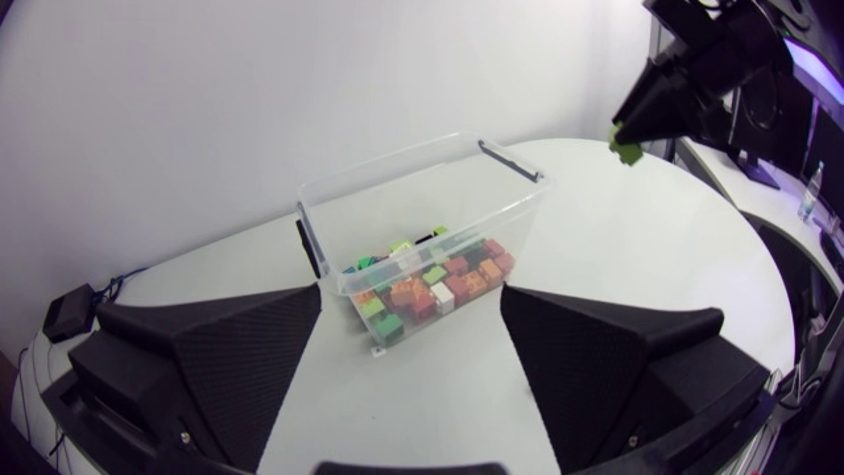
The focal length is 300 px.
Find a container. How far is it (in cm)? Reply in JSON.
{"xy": [417, 218], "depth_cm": 48.0}
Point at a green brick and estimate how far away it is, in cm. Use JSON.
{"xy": [431, 277], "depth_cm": 31.3}
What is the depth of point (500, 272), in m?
0.403
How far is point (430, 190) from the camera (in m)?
0.466
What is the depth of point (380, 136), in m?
0.634
